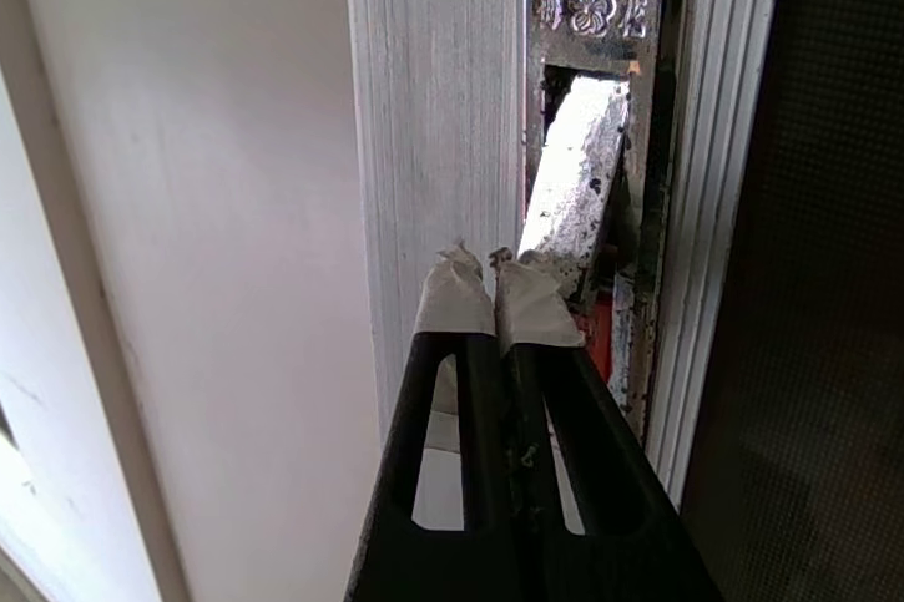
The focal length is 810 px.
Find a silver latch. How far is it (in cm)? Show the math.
Location: (577, 168)
Opposite edges: (554, 259), (599, 79)
Span in pixels = √((599 − 554)² + (259 − 79)²) = 186 px
True span ≈ 3.1 cm
Distance = focal length × true span ÷ span in pixels = 810 × 3.1 ÷ 186 = 13.5 cm
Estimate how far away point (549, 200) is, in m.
0.136
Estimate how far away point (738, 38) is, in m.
0.123
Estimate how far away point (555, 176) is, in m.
0.135
